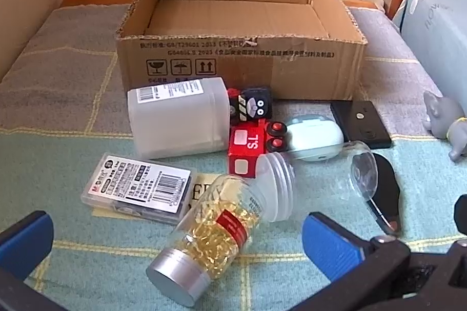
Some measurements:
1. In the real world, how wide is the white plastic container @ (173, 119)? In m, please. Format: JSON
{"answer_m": 0.082}
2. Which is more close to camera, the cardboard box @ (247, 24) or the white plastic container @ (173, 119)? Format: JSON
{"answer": "white plastic container"}
